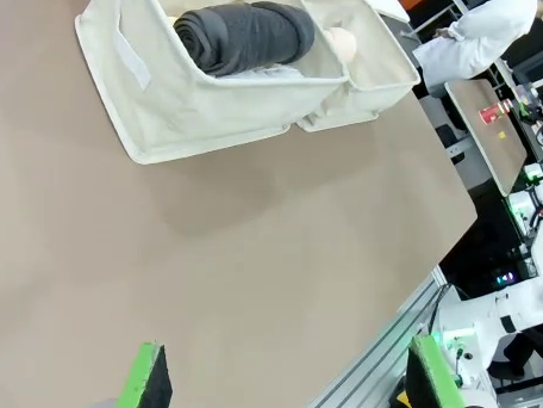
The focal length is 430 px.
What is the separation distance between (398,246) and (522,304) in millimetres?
402

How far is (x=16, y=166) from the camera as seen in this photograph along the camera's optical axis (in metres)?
0.355

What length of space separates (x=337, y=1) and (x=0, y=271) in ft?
2.364

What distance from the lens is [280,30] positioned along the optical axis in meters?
0.484

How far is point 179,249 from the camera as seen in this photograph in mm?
439

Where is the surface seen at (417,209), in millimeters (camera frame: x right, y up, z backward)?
(292, -9, -831)

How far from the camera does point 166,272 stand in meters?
0.418

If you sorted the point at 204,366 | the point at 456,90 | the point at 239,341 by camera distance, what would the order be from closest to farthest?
the point at 204,366 < the point at 239,341 < the point at 456,90

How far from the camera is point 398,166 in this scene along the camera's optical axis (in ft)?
2.791

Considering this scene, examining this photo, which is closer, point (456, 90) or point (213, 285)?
point (213, 285)

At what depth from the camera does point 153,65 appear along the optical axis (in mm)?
386

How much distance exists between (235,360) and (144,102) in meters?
0.280

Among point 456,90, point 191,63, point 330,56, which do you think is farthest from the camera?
point 456,90

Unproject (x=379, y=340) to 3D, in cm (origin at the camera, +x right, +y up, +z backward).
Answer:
(21.8, -27.4, -82.1)

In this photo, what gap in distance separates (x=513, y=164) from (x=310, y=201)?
2165 millimetres

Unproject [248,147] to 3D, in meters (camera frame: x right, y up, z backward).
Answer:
(-0.031, 0.076, -0.575)

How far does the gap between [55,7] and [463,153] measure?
7.378ft

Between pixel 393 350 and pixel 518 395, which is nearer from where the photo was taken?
pixel 393 350

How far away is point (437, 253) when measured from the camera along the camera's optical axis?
0.820 meters

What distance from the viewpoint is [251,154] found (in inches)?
22.58

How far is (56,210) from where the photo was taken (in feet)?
1.203

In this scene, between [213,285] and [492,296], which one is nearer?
[213,285]

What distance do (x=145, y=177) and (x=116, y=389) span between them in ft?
0.724
